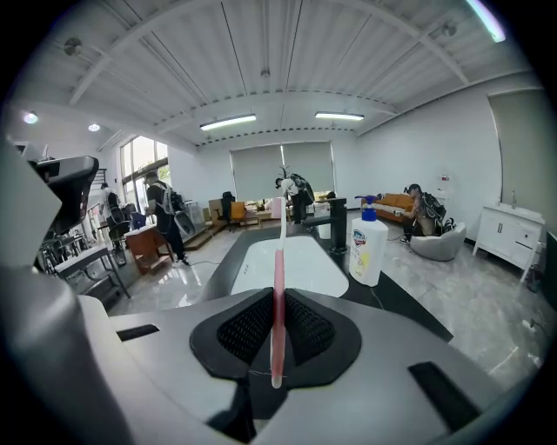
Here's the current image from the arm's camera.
Query: What's the camera depth reading for the point at x=343, y=177? Answer in m. Just the number.
Result: 4.15
Query: What's the range from the camera to the point at x=239, y=150? Answer in m. Just the number.
Result: 3.94
Query: The point at x=159, y=246 is how far from the point at x=167, y=155? Answer in m. Just the number.
Result: 4.04
